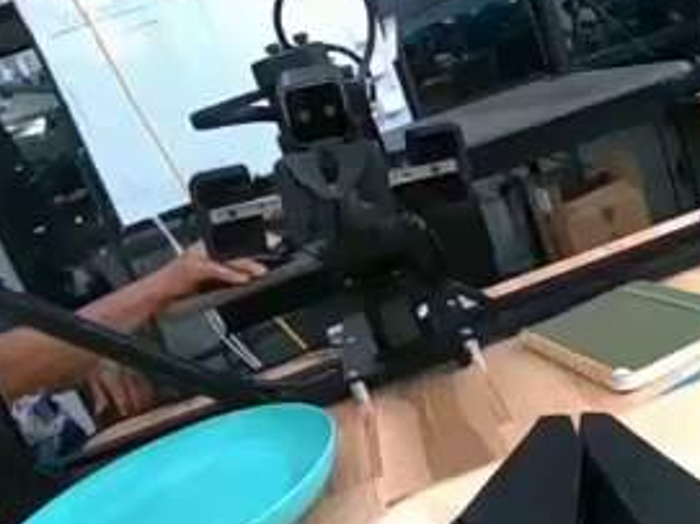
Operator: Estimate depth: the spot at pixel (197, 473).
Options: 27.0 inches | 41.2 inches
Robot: 27.0 inches
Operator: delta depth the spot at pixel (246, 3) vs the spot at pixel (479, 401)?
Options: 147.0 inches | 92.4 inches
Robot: 92.4 inches
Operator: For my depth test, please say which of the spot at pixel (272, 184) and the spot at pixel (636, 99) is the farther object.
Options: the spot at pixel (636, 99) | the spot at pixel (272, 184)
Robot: the spot at pixel (636, 99)
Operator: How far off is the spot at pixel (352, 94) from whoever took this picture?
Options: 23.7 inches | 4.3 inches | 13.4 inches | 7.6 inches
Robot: 23.7 inches
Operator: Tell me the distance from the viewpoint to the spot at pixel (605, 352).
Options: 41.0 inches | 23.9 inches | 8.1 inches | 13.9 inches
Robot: 23.9 inches
